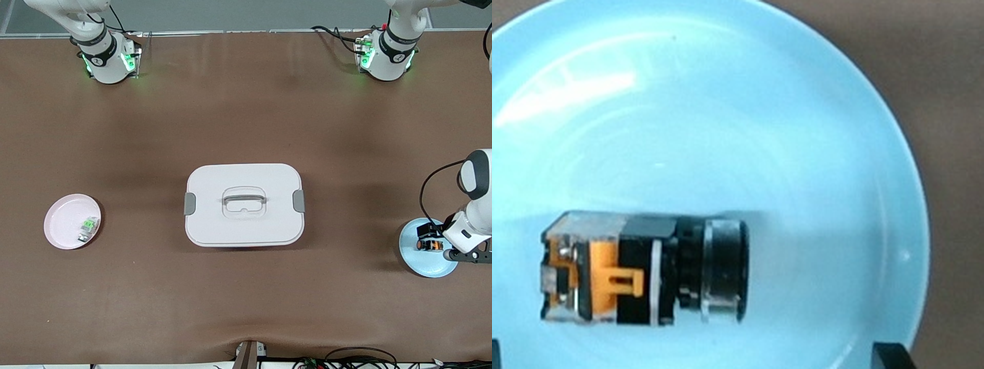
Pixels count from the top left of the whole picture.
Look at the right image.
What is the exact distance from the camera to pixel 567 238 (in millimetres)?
202

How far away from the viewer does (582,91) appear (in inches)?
8.58

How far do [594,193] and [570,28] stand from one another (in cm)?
5.9

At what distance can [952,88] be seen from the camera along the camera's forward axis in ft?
0.743

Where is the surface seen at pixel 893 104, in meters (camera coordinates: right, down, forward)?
(0.057, -0.029, 0.228)

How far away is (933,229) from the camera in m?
0.235

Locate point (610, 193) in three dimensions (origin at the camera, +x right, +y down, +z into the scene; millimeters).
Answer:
(-46, 3, 226)

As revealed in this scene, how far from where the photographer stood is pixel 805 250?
229 millimetres

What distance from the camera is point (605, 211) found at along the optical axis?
22.8 cm

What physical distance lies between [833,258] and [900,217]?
0.028m

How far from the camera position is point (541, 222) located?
227mm

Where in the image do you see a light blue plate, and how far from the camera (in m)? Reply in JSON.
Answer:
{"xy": [657, 244], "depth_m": 0.201}

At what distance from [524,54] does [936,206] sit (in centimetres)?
15.7

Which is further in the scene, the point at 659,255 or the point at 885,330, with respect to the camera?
the point at 885,330

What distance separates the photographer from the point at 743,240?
0.709 ft

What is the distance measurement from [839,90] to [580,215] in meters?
0.100

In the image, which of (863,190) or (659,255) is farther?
(863,190)
